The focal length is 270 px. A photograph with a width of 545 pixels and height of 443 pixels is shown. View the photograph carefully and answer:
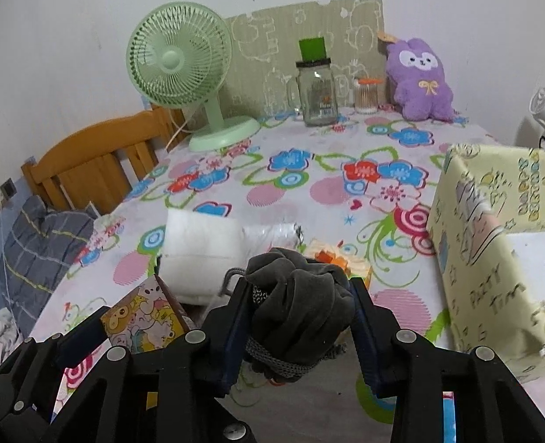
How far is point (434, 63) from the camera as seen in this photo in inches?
17.03

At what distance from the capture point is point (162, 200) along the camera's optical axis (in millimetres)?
418

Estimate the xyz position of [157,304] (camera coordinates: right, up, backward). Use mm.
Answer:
(-67, -47, -140)

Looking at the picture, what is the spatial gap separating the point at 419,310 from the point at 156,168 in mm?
551

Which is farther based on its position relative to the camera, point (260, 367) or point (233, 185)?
point (233, 185)

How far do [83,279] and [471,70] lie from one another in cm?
92.7

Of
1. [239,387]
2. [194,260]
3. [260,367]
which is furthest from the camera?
[194,260]

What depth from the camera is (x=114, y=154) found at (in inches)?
30.87

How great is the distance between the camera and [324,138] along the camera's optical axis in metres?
0.474

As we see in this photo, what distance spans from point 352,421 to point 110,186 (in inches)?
39.12

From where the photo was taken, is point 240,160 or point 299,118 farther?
point 299,118

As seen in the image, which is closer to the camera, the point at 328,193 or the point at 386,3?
the point at 328,193

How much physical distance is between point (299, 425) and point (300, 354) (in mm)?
79

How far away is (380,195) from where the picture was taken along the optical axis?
0.301 m

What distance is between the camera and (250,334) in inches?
4.22

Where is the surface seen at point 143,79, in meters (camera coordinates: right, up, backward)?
(-0.259, 0.273, -0.434)

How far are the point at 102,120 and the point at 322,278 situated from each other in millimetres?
928

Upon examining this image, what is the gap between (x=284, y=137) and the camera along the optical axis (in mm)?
518

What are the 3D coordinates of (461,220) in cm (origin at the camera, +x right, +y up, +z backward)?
(11.5, 0.0, -13.6)

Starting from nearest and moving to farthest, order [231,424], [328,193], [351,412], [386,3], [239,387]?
[231,424] < [351,412] < [239,387] < [328,193] < [386,3]

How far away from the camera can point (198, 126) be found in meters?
0.715

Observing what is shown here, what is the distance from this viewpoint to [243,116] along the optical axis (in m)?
0.635

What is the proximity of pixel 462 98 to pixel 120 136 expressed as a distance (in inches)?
39.48
